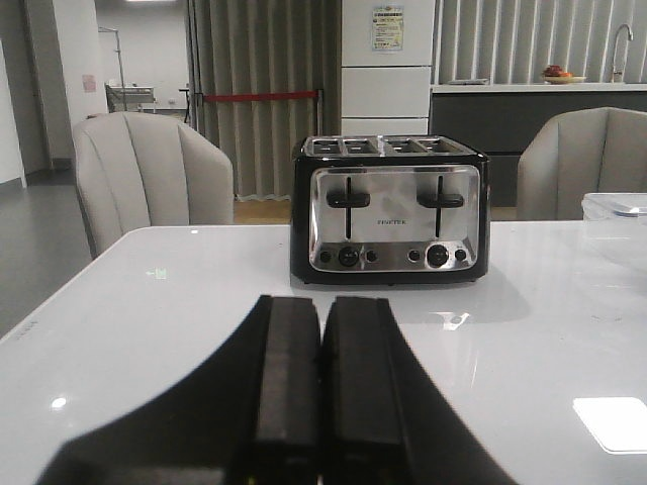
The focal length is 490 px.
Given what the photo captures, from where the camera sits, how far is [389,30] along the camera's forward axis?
10.737 ft

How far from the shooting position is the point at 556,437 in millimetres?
385

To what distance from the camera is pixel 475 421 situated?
0.40 meters

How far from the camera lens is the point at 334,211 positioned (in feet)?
2.05

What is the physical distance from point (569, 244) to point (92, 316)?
0.71 meters

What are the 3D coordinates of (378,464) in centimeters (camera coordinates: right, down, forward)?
(0.8, 3.4, 7.0)

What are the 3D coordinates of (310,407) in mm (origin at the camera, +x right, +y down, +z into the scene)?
(-2, 30, 80)

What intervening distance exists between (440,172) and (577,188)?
1.28m

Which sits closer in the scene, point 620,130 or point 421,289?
point 421,289

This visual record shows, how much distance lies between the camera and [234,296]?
63.4cm

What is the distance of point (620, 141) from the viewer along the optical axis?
1624 mm

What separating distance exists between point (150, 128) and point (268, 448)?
166.4 centimetres

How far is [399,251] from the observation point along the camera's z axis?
2.083 feet

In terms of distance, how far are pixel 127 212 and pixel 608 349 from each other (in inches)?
53.08

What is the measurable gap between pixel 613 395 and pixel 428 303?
21.9cm

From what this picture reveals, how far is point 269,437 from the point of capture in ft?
0.24

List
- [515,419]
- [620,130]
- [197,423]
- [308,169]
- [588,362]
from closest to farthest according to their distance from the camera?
[197,423]
[515,419]
[588,362]
[308,169]
[620,130]

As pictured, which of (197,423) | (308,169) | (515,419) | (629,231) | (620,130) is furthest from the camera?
(620,130)

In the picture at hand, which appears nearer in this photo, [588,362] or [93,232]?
[588,362]

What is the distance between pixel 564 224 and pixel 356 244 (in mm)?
482

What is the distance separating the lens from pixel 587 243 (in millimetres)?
819

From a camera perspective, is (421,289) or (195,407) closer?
(195,407)

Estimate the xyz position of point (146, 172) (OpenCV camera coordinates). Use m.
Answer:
(-0.569, -0.153, 1.589)
